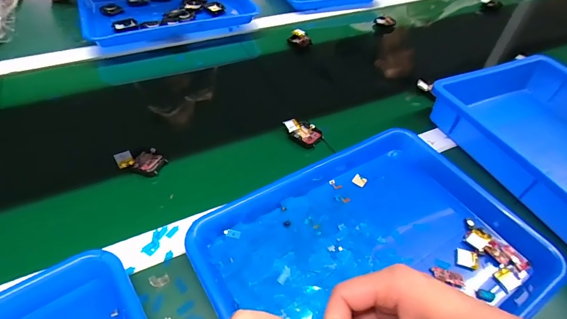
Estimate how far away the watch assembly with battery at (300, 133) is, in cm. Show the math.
Edge pixels: (285, 120), (317, 143)
Physical size ≈ 5.8 cm
Apparent size = √((317 − 285)² + (143 − 120)²) = 39 px
Focal length ≈ 330 px
Depth = focal length × physical size / apparent size = 330 × 5.8 / 39 = 49.1 cm
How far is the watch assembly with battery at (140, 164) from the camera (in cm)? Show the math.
Edge pixels: (117, 165), (167, 160)
Physical size ≈ 6.6 cm
Apparent size = √((167 − 117)² + (165 − 160)²) = 50 px
Depth = focal length × physical size / apparent size = 330 × 6.6 / 50 = 43.6 cm
